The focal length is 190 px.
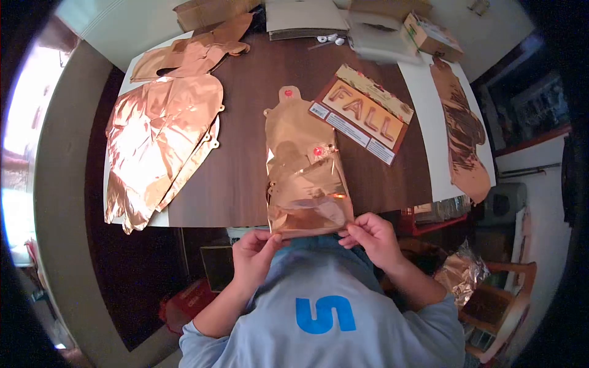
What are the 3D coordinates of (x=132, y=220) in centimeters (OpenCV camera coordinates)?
(-37.1, 10.0, 32.0)

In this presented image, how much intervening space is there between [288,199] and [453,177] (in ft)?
1.296

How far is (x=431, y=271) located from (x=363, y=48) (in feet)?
2.945

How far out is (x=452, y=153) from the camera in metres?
0.329

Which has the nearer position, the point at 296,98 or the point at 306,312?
the point at 306,312

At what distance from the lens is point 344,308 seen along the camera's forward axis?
204 mm

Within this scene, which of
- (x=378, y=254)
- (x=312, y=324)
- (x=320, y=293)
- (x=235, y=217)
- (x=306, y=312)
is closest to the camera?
(x=312, y=324)

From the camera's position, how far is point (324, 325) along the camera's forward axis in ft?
0.609

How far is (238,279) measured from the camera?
27.3 centimetres

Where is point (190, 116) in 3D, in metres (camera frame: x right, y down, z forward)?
(-0.213, -0.132, 0.348)

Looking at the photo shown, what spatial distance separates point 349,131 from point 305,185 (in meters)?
0.136

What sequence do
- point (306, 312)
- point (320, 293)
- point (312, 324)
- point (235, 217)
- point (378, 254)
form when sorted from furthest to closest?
1. point (235, 217)
2. point (378, 254)
3. point (320, 293)
4. point (306, 312)
5. point (312, 324)

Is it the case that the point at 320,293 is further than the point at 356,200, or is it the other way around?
the point at 356,200

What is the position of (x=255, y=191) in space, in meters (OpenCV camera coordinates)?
(-0.062, 0.023, 0.331)

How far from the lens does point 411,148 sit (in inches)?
13.05

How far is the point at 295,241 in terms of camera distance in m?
0.446

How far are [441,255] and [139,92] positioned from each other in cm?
128.2

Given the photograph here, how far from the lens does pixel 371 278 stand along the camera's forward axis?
10.09 inches

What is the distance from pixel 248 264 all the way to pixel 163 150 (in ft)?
0.978

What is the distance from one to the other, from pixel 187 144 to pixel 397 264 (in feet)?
1.503

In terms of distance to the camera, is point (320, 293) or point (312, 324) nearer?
point (312, 324)

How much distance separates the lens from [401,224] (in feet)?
2.111

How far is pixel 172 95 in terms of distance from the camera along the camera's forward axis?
0.357 m
